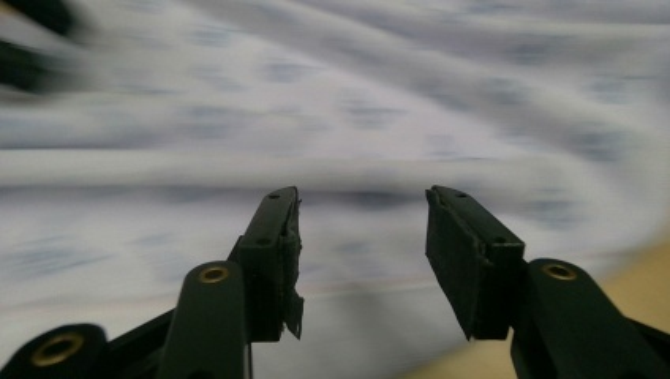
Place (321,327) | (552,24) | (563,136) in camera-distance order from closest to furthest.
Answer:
(321,327) → (563,136) → (552,24)

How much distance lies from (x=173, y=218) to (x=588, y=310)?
0.483 feet

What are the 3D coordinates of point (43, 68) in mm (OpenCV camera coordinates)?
(-153, -63, 179)

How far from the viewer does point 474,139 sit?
184mm

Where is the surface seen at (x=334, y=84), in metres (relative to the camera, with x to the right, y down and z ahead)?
(0.000, -0.060, 0.195)

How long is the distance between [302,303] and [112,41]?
0.19 meters

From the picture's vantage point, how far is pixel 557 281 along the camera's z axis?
0.216 feet

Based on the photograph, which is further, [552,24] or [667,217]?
[552,24]

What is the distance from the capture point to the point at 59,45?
195 millimetres

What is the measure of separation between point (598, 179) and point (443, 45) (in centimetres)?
11.7

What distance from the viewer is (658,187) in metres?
0.18

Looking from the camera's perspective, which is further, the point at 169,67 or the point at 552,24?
the point at 552,24

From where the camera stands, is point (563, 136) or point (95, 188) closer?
point (95, 188)

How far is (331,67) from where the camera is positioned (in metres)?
0.20

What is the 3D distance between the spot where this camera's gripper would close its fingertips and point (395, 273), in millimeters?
49

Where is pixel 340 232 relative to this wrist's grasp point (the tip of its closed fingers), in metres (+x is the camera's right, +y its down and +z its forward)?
(-0.006, 0.013, 0.041)

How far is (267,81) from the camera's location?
19.3cm

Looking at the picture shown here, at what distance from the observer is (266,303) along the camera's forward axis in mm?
73

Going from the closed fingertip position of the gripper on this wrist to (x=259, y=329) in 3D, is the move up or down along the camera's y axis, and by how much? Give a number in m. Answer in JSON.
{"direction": "down", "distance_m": 0.024}

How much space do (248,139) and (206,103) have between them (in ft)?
0.11

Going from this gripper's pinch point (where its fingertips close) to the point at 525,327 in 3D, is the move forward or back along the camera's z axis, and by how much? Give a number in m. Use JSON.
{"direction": "back", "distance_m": 0.045}

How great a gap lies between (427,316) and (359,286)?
0.03 metres

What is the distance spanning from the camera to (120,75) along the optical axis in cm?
18.7

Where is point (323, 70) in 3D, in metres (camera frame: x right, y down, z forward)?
(-0.007, -0.069, 0.200)

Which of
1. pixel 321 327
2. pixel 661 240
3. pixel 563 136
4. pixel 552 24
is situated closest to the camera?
pixel 321 327

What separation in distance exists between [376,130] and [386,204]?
0.04 meters

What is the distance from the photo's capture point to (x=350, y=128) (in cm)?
18.1
